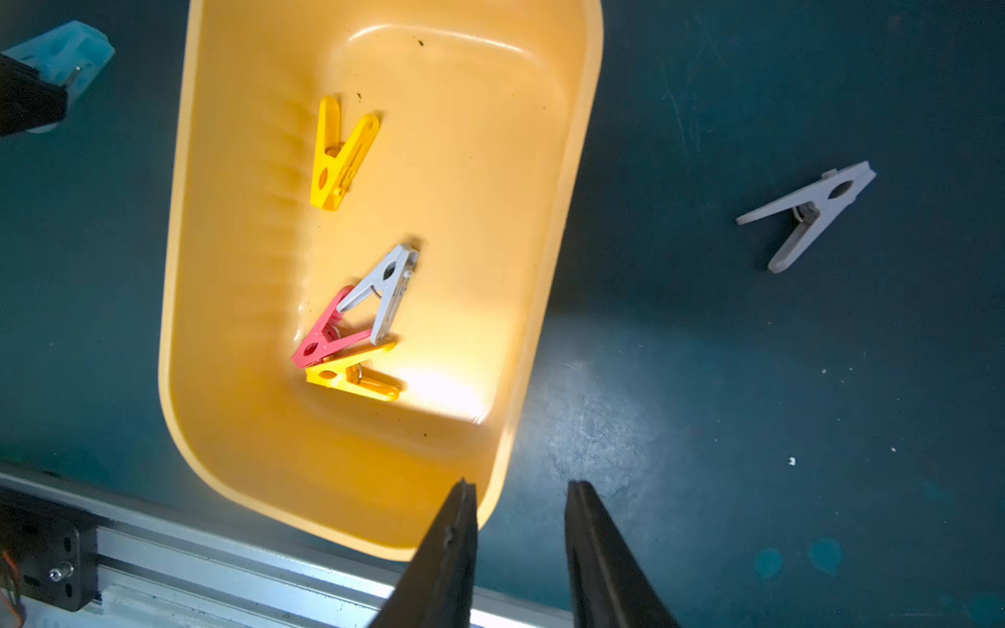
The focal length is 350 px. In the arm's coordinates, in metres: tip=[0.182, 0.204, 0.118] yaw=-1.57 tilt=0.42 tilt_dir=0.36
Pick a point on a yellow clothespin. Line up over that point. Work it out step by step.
Yellow clothespin: at (336, 160)
Where the gripper would land: (543, 390)
Gap right in the image: about -0.118 m
Gap up in the image: about 0.123 m
Image right, in the arm's axes = (cos(yaw), sin(yaw)) = (cos(-1.57), sin(-1.57)) = (0.001, -1.000)
Image up, in the arm's axes = (-sin(yaw), cos(yaw)) = (1.000, 0.001)
Move = gap right * image right + gap up * image up = -0.118 * (0.001, -1.000) + 0.123 * (1.000, 0.001) = (0.123, 0.118) m
New position = tip + move = (0.182, 0.204) + (0.123, 0.118) = (0.305, 0.322) m
Length of the move = sqrt(0.123^2 + 0.118^2) = 0.170 m
Already lined up (within 0.02 m)? 0.170 >= 0.02, so no
